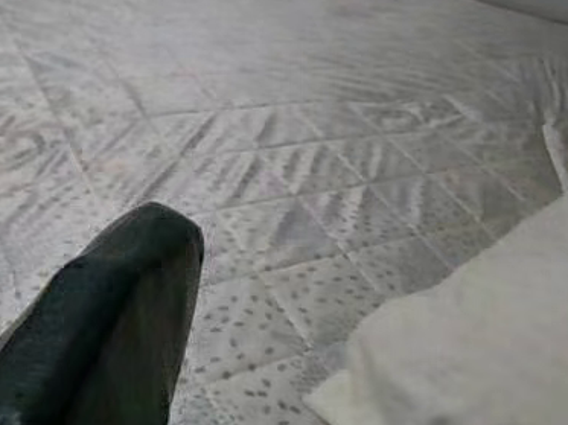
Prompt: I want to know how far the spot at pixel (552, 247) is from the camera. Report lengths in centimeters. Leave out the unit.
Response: 49.3

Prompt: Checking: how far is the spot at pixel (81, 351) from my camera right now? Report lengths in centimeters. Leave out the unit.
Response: 6.5

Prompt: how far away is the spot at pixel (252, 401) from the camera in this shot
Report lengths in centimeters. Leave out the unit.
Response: 49.3

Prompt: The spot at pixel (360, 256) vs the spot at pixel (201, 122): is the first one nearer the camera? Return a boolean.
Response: True

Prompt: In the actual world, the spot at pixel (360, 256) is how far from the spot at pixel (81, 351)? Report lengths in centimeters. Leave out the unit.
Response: 59.1

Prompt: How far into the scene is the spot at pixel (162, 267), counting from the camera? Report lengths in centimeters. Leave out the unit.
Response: 8.4

